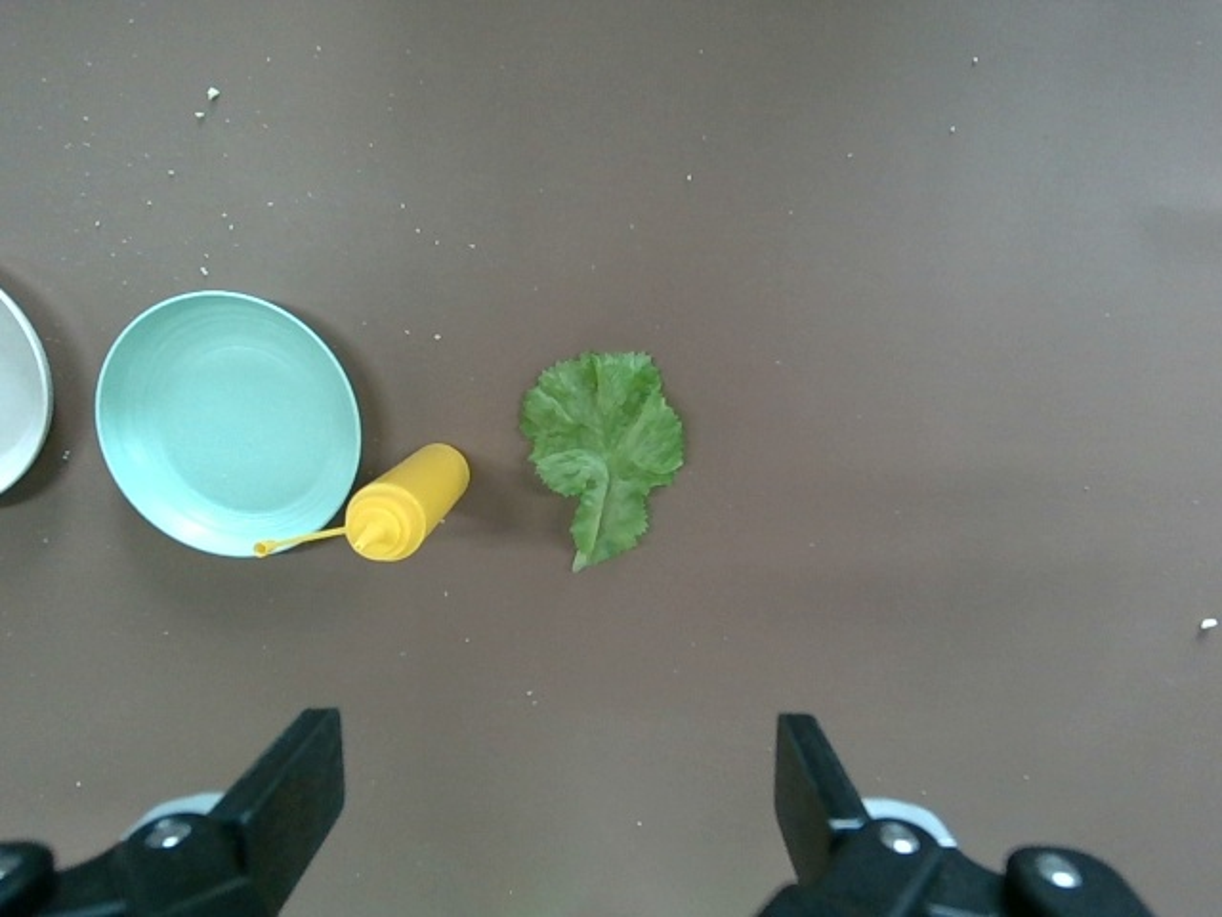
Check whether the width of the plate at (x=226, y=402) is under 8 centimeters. no
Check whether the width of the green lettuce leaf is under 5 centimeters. no
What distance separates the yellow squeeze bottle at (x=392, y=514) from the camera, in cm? It's about 42.0 centimeters away.
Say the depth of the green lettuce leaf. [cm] 54.7 centimeters.
